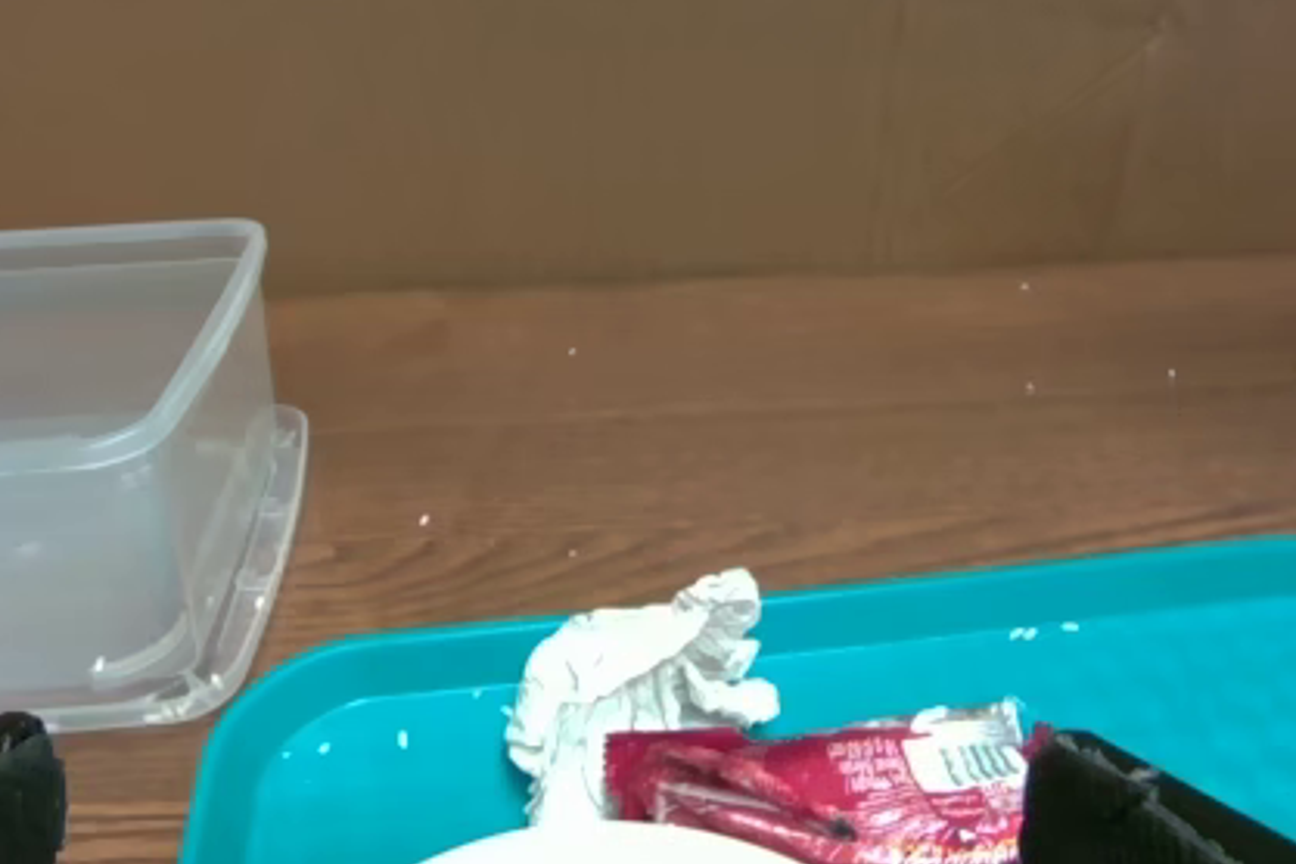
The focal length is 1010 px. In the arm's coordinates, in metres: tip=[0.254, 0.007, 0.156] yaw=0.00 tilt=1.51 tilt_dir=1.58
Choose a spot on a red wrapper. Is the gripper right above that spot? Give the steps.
Red wrapper: at (877, 800)
Going straight down, the gripper lands: below the image
Gap right in the image ≈ 0.086 m
Gap up in the image ≈ 0.121 m
Image right, in the arm's axes = (cos(yaw), sin(yaw)) = (cos(0.00), sin(0.00)) = (1.000, 0.000)
Image up, in the arm's axes = (-sin(yaw), cos(yaw)) = (0.000, 1.000)
Move = gap right × image right + gap up × image up = 0.086 × (1.000, 0.000) + 0.121 × (0.000, 1.000) = (0.086, 0.121) m
Target = tip + move = (0.254, 0.007) + (0.086, 0.121) = (0.340, 0.128) m
Distance to move = √(0.086² + 0.121²) = 0.148 m
Lined up (within 0.02 m)? 0.148 ≥ 0.02, so no
